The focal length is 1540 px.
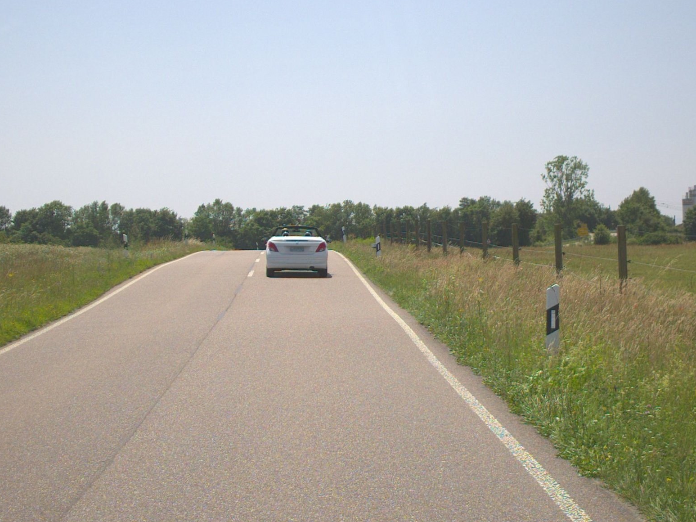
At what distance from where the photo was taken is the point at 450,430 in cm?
1162

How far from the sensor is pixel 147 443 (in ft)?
35.5

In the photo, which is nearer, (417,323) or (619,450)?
(619,450)

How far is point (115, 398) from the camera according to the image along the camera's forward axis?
1394cm

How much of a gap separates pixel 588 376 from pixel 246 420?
113 inches

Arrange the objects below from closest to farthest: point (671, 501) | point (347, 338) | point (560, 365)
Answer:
point (671, 501)
point (560, 365)
point (347, 338)

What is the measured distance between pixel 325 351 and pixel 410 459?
28.2ft

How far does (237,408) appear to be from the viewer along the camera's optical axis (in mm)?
13037

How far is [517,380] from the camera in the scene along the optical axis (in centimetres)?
1430

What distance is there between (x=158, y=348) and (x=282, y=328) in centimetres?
333

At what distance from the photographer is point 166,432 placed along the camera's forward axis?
11604 mm

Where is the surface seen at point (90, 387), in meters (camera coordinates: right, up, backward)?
(-2.56, -1.25, -15.27)

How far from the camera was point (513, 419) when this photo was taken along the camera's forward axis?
1235cm

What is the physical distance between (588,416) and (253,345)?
29.7 ft

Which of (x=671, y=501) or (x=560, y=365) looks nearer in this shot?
(x=671, y=501)

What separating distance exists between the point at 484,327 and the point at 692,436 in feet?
31.1

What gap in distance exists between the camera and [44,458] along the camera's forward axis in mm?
10363

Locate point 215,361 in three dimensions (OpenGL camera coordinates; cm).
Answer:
(-150, -113, -1747)

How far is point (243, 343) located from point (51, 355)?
7.93ft

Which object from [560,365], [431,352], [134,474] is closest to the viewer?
[134,474]

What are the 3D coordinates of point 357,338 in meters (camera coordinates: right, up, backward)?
(0.13, -1.03, -20.54)

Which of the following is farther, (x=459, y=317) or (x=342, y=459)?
(x=459, y=317)

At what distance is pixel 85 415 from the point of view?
1272cm
